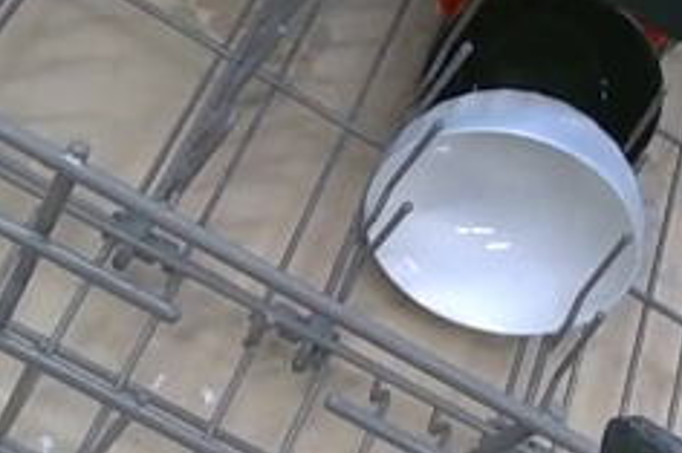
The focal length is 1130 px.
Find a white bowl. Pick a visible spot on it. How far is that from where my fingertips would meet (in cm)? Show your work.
Where the fingertips would meet: pixel (272, 444), depth ≈ 14.8 cm
White bowl: pixel (524, 194), depth ≈ 50.9 cm
Forward = object depth - fingertip depth = 50.9 - 14.8 = 36.1 cm
Right of the fingertips ≈ 9.4 cm
Down from the fingertips ≈ -5.2 cm
Straight-line distance = √(forward² + right² + down²) = √(36.1² + 9.4² + (-5.2)²) = 37.7 cm
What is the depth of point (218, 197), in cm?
51.9
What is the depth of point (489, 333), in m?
0.522
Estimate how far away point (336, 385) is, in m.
0.506
